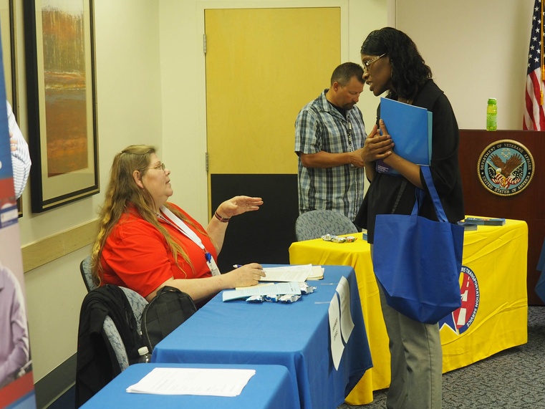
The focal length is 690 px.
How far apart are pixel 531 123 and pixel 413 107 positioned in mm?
3755

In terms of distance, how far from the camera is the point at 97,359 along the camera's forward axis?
209cm

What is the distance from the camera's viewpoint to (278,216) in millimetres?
5322

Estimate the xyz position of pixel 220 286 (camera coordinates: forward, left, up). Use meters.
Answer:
(2.47, 0.18, -0.29)

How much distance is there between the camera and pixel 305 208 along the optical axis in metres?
4.13

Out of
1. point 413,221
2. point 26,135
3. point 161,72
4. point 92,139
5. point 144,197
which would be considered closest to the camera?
point 413,221

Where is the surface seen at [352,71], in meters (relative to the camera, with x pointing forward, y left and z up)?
(3.91, -0.45, 0.75)

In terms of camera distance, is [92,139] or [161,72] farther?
[161,72]

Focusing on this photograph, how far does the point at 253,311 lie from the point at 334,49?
10.8ft

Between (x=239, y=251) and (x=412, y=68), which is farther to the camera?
(x=239, y=251)

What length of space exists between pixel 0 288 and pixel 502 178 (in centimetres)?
426

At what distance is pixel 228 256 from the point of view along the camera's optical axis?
17.7ft

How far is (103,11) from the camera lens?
162 inches

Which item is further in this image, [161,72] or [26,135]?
[161,72]

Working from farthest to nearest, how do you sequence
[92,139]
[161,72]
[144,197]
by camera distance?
[161,72] > [92,139] > [144,197]

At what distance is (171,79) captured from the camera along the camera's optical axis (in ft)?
17.2

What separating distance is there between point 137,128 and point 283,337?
312 cm

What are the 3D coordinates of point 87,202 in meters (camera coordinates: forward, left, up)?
(3.95, 1.04, 0.01)

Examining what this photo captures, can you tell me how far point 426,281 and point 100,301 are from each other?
3.41 ft

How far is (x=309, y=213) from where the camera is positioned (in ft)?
11.9

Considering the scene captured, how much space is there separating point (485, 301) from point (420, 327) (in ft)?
4.79

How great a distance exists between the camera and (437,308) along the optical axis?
7.44 feet

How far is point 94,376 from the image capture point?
208 centimetres
